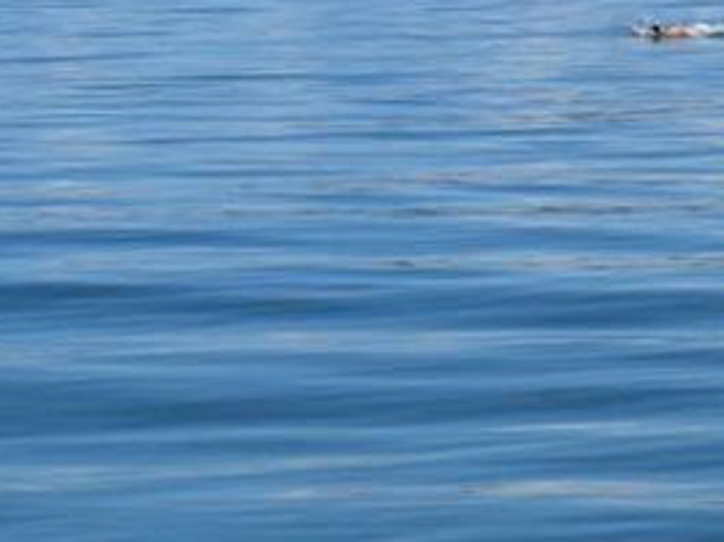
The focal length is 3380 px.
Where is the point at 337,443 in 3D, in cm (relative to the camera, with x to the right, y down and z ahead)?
(-13, 95, 1863)

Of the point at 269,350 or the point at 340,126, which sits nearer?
the point at 269,350

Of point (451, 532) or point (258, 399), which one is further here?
point (258, 399)

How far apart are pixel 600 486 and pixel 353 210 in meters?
17.3

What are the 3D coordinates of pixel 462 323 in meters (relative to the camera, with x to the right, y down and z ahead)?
(0.71, 0.38, 24.05)

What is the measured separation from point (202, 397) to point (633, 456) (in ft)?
11.4

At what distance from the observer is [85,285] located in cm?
2699

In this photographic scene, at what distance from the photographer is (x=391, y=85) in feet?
200

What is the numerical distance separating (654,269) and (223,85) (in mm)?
32604

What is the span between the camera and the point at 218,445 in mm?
18561

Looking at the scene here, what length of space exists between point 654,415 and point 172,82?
139 feet

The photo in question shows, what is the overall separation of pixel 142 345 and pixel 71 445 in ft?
14.8

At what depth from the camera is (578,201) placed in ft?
115

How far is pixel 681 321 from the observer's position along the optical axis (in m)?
24.2

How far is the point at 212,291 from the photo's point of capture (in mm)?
26528

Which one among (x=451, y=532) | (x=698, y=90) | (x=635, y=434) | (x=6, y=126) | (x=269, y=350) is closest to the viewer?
(x=451, y=532)

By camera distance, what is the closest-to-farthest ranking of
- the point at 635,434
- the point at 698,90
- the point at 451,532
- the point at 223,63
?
the point at 451,532 < the point at 635,434 < the point at 698,90 < the point at 223,63

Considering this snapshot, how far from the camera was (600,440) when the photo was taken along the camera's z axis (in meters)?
18.6

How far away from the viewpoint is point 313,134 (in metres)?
46.3

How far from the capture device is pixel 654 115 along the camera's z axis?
169 ft

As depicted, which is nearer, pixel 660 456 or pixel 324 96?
pixel 660 456

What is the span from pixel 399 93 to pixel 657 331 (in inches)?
1367

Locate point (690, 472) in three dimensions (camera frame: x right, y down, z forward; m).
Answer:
(1.69, 1.04, 17.40)
